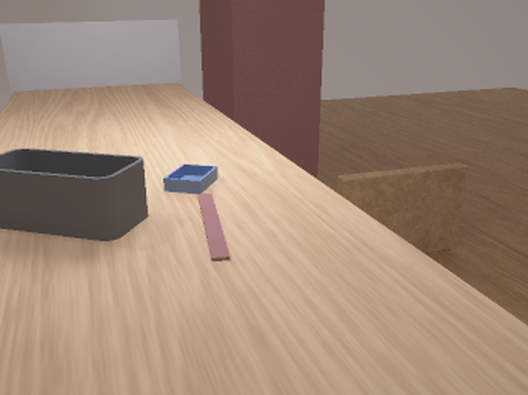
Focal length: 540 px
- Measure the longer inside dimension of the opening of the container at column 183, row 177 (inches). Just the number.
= 3
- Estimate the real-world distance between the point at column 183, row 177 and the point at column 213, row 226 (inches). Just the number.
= 8
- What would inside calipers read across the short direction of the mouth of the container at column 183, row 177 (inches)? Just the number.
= 2
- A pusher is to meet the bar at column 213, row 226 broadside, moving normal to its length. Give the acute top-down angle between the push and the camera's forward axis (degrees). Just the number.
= 80
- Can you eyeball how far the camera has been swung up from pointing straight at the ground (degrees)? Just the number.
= 71
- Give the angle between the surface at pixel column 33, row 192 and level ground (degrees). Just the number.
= 90
